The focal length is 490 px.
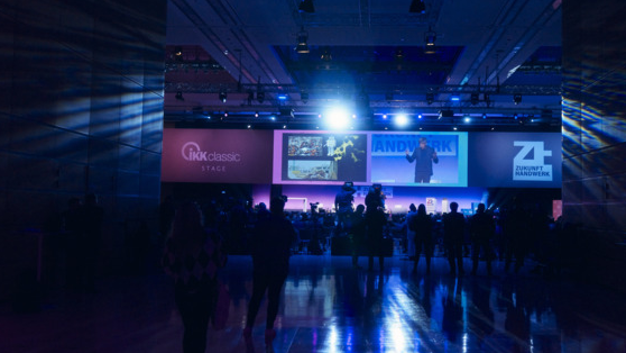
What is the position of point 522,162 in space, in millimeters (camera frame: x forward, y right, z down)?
(19694, 8654, -581)

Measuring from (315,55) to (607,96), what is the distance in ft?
29.3

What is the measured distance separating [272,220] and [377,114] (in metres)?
14.9

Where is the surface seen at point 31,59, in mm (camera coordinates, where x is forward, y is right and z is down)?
(7132, -3925, -1645)

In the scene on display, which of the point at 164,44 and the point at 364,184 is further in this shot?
the point at 364,184

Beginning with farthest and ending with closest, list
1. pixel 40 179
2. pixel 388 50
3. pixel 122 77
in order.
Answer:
pixel 388 50 > pixel 122 77 > pixel 40 179

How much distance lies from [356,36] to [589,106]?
5896 millimetres

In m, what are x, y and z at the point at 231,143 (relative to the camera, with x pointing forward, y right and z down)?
(20.82, -3.39, -1.39)

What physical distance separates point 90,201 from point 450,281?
21.7ft

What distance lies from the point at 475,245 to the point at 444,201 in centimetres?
1074

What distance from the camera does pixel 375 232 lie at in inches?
425

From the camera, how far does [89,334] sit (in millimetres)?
5338

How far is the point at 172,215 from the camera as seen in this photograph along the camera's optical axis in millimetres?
10523

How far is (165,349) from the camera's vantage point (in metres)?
4.79

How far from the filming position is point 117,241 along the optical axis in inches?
380

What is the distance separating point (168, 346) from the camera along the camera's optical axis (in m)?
4.87

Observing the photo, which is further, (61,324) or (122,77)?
(122,77)

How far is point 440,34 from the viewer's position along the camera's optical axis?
1202 centimetres

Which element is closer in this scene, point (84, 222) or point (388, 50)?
point (84, 222)

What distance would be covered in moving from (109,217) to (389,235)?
916 cm

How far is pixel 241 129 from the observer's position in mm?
20927

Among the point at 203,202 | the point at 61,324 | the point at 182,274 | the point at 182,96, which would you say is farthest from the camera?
the point at 203,202

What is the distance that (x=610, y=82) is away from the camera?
316 inches
